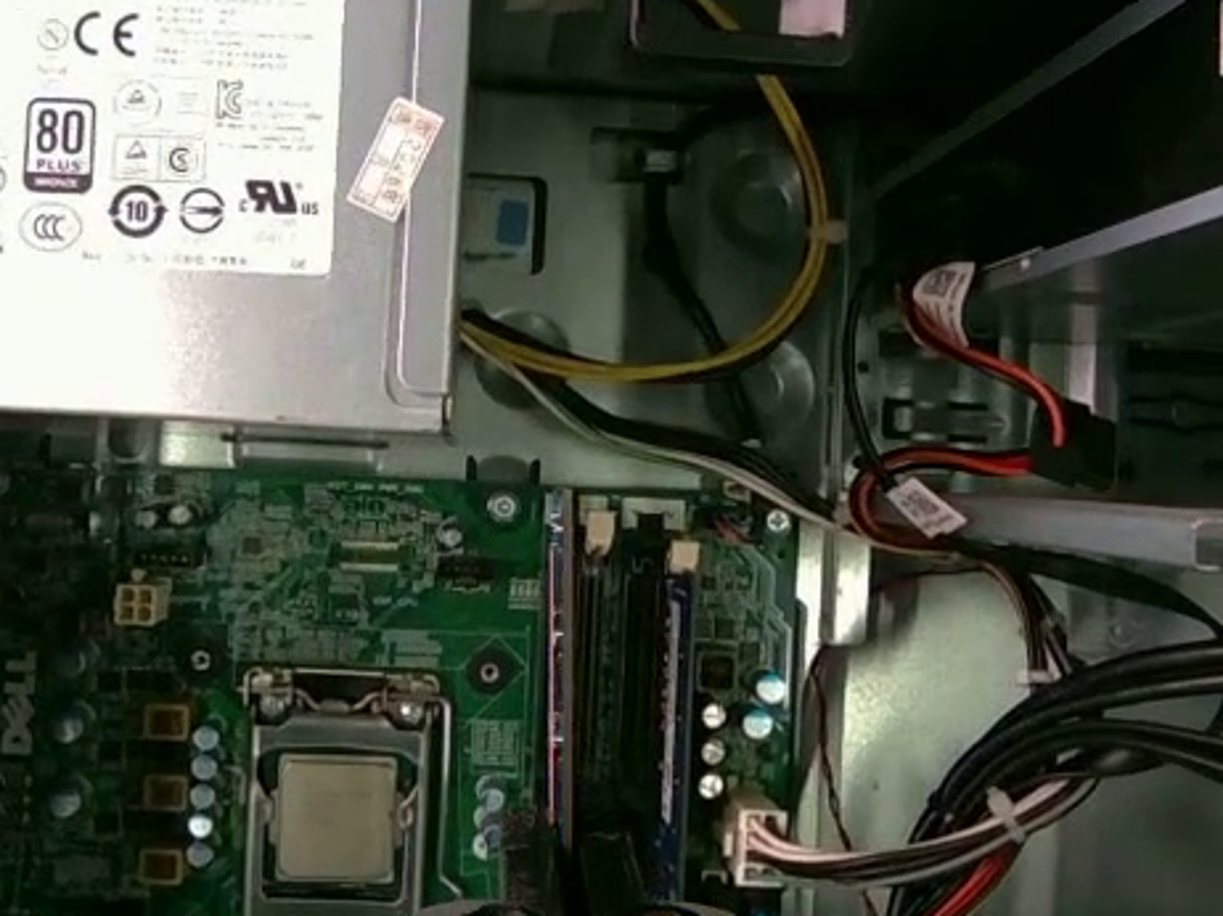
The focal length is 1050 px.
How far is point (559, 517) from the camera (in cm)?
27.2
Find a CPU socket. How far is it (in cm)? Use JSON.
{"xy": [340, 742], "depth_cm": 26.9}
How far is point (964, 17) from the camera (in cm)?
20.1
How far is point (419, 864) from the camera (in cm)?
26.9
